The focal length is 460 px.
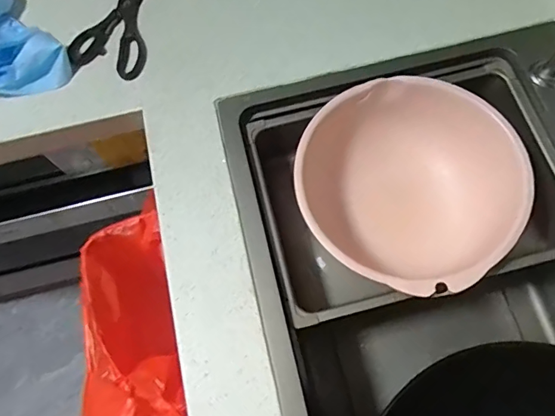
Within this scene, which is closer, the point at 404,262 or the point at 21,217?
the point at 404,262

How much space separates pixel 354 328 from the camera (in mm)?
641

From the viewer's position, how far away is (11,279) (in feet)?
3.74

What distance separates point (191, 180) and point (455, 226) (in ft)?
1.08

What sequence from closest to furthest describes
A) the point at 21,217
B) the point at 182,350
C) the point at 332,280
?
the point at 182,350 < the point at 332,280 < the point at 21,217

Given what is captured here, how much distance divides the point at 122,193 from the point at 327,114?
39.7cm

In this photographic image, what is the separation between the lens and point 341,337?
25.15 inches

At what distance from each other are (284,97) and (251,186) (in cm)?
13.6

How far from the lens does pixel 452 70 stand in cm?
60.6

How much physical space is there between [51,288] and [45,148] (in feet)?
2.95

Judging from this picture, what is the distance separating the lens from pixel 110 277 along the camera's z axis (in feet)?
2.19

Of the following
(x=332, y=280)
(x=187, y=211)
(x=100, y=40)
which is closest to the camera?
(x=187, y=211)

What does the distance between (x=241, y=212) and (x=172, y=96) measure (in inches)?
7.91

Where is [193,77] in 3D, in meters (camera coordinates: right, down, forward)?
(-0.115, -0.178, 0.623)

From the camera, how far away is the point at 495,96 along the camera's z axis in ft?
1.93

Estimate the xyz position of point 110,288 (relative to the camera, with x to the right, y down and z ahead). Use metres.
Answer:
(-0.234, 0.113, 0.650)

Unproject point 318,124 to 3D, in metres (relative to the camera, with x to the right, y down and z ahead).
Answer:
(0.051, -0.102, 0.556)

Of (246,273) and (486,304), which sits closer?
(246,273)

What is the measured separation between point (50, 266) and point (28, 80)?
621mm

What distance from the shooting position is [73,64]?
65.0 centimetres

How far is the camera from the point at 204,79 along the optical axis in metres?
0.61

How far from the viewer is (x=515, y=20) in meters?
0.71

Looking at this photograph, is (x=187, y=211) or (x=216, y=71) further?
(x=216, y=71)
